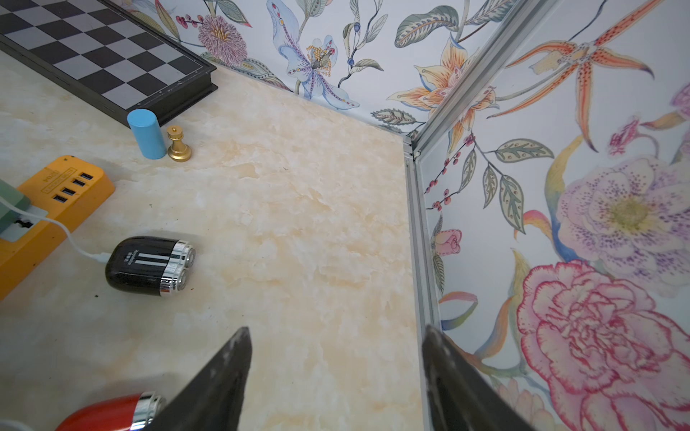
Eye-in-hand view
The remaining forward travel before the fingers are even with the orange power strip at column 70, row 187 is 18 centimeters.
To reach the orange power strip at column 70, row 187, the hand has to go left.
